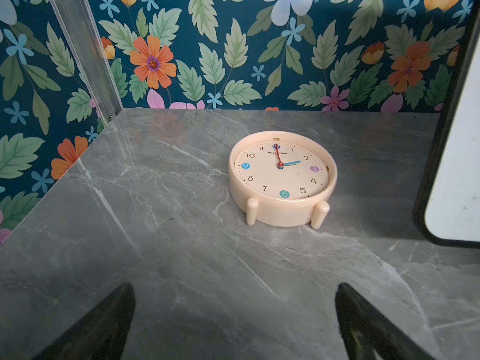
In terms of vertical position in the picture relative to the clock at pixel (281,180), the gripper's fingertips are further down.
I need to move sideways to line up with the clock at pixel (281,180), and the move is 4.8cm right.
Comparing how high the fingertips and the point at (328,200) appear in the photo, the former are lower.
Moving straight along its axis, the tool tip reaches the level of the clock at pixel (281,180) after 13.9cm.
